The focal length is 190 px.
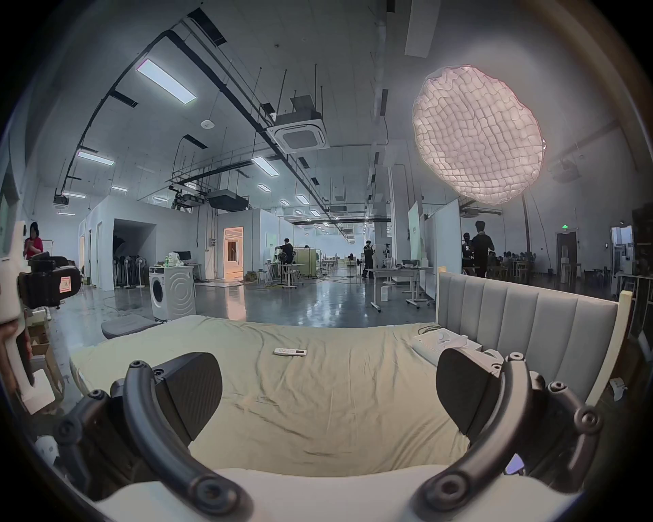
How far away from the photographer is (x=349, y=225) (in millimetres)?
7450

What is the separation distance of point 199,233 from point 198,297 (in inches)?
150.58

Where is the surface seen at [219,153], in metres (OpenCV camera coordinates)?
(-4.055, -4.109, 5.889)

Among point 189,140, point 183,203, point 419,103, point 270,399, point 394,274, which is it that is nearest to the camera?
point 270,399

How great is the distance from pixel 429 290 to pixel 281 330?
3805 mm

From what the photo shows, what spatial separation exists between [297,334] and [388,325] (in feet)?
6.079

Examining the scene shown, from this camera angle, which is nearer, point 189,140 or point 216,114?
point 216,114

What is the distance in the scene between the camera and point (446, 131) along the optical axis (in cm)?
81.5

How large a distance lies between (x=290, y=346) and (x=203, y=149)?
25.493 ft

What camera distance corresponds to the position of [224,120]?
168.50 inches

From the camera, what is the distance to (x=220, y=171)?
5.074 m

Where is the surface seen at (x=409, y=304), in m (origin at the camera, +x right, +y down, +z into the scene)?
(1.665, 0.865, 3.607)

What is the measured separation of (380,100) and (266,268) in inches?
258.90

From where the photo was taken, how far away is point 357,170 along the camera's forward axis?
7424 millimetres

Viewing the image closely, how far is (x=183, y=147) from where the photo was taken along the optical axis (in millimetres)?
4974

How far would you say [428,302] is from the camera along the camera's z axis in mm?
3501

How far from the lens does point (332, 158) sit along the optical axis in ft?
23.252

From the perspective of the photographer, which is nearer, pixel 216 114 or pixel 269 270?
pixel 216 114

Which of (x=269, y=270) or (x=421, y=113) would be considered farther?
(x=269, y=270)

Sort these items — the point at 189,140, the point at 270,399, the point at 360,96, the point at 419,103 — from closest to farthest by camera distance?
the point at 270,399, the point at 419,103, the point at 360,96, the point at 189,140

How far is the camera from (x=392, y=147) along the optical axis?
13.879 feet

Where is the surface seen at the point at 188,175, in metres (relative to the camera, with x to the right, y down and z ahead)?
(-5.508, -3.444, 5.970)

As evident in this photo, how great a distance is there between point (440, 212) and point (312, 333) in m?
3.225
